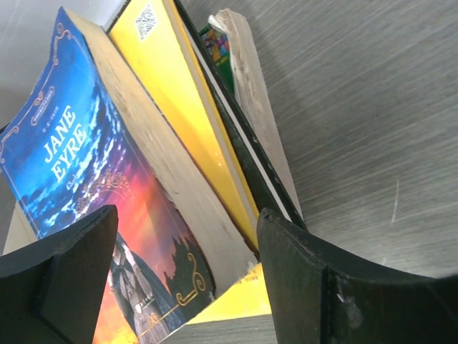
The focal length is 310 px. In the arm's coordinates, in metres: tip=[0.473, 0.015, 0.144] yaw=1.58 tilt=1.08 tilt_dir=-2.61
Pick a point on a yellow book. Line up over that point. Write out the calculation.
Yellow book: pixel (147, 34)
Where the gripper would land: (185, 213)
Offset right in the image ~ -0.055 m
Offset up in the image ~ 0.111 m
Image right, in the arm's axes = (cos(yaw), sin(yaw)) = (cos(1.58), sin(1.58)) = (-0.009, 1.000)
Image up, in the arm's axes = (-sin(yaw), cos(yaw)) = (-1.000, -0.009)
Move = offset right * image right + offset up * image up = -0.055 * (-0.009, 1.000) + 0.111 * (-1.000, -0.009) = (-0.111, -0.056) m
New position = tip + move = (0.473, 0.015) + (-0.111, -0.056) = (0.362, -0.041) m
Distance to move = sqrt((-0.111)**2 + (-0.056)**2) = 0.124 m
Lined up to begin with (within 0.02 m)? 0.124 >= 0.02, so no
